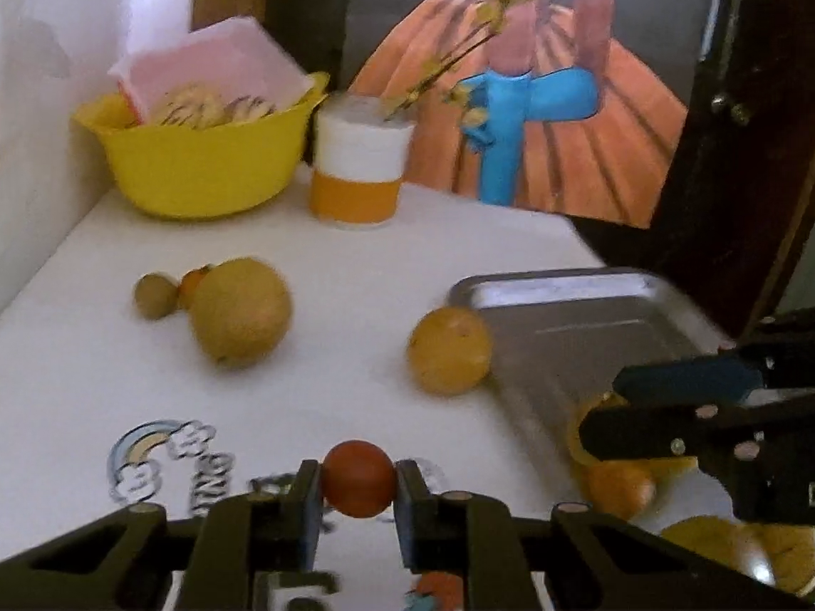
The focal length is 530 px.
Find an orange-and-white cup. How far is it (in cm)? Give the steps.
Pixel: (357, 165)
Edges: (314, 153), (405, 168)
Size in the image = √((405 − 314)² + (168 − 153)²) = 92 px
Actual size ≈ 7.9 cm
Depth = focal length × actual size ÷ size in the image = 530 × 7.9 ÷ 92 = 45.5 cm
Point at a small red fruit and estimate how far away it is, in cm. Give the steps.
Pixel: (357, 479)
Edges: (358, 440), (358, 518)
Size in the image = 518 − 440 = 78 px
Actual size ≈ 2.3 cm
Depth = focal length × actual size ÷ size in the image = 530 × 2.3 ÷ 78 = 15.6 cm
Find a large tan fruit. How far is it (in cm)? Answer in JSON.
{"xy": [243, 311], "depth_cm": 25.8}
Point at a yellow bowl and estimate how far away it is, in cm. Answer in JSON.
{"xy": [201, 165], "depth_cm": 36.4}
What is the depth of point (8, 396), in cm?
23.6
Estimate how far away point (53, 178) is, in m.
0.349
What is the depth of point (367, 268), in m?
0.394
